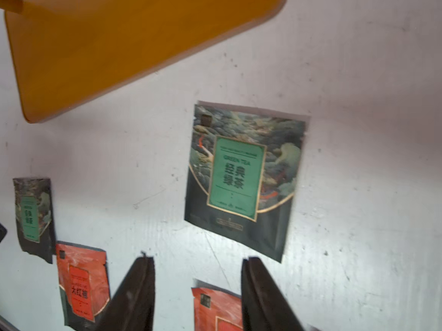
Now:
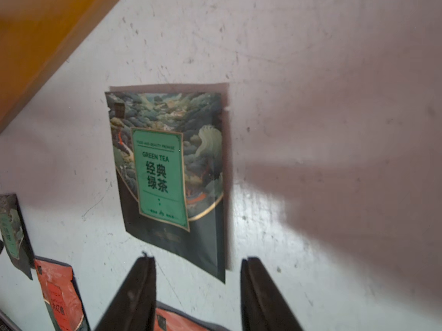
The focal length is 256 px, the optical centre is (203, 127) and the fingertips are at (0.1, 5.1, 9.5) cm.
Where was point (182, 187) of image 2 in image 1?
[258, 185]
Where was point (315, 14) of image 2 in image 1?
[383, 85]
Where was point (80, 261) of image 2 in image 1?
[119, 246]
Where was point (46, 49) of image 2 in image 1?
[143, 61]
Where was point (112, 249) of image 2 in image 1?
[162, 235]
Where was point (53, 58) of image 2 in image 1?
[147, 69]
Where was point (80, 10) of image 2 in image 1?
[191, 41]
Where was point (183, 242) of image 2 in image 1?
[245, 230]
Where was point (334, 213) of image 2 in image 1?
[375, 213]
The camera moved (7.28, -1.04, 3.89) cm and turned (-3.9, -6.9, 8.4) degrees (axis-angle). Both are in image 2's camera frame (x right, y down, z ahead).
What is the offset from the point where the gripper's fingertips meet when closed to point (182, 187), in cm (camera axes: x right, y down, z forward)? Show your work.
In image 1: (258, 185)
Lens distortion: small
Corrected for the turn = (258, 185) rotated by (3.9, 6.9, -8.4) degrees = (297, 158)
Parallax in x = 297 - 182 = 115 px
Pixels from centre = 297 - 203 = 94 px
Depth = (focal length × move right - pixels from centre × move ahead) / parallax = (256 × 7.28 - 94 × 3.89) / 115 = (1863.68 - 365.66) / 115 = 1498.02 / 115 = 13.0 cm
Right of the camera ≈ -1.0 cm
Down from the camera ≈ 2.8 cm
From the fingertips = (right, down, depth) - fingertips = (-1.0, 2.8, 13.0) - (0.1, 5.1, 9.5) = (-1.1, -2.3, 3.5) cm
If I closed now, would that point be between the fingertips? no
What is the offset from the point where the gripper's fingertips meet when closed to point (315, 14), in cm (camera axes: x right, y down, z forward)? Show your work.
In image 1: (383, 85)
Lens distortion: small
Corrected for the turn = (383, 85) rotated by (3.9, 6.9, -8.4) degrees = (427, 30)
Parallax in x = 427 - 315 = 112 px
Pixels from centre = 427 - 203 = 224 px
Depth = (focal length × move right - pixels from centre × move ahead) / parallax = (256 × 7.28 - 224 × 3.89) / 112 = (1863.68 - 871.36) / 112 = 992.32 / 112 = 8.9 cm
Right of the camera ≈ 3.9 cm
Down from the camera ≈ -3.6 cm
From the fingertips = (right, down, depth) - fingertips = (3.9, -3.6, 8.9) - (0.1, 5.1, 9.5) = (3.8, -8.7, -0.6) cm
If I closed now, would that point be between the fingertips? no
